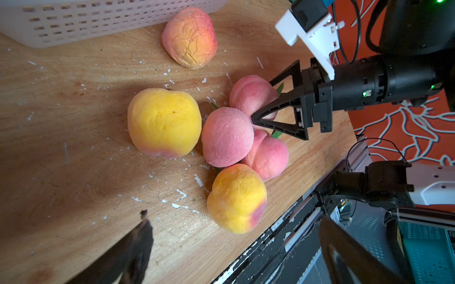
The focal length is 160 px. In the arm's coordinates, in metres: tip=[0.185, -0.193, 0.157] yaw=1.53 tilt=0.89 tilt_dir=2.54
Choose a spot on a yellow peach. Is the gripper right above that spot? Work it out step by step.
Yellow peach: pixel (164, 122)
Going straight down, the gripper lands at: (171, 201)
Error right in the image ≈ -0.030 m
Error up in the image ≈ 0.078 m
Image right, in the arm's axes = (cos(yaw), sin(yaw)) = (cos(1.53), sin(1.53)) = (0.041, 0.999)
Image up, in the arm's axes = (-sin(yaw), cos(yaw)) = (-0.999, 0.041)
Move = error right × image right + error up × image up = -0.030 × (0.041, 0.999) + 0.078 × (-0.999, 0.041) = (-0.079, -0.027) m
Target = tip + move = (0.185, -0.193) + (-0.079, -0.027) = (0.106, -0.220) m
Distance to move = √((-0.079)² + (-0.027)²) = 0.083 m
Lined up (within 0.02 m)? 0.083 ≥ 0.02, so no
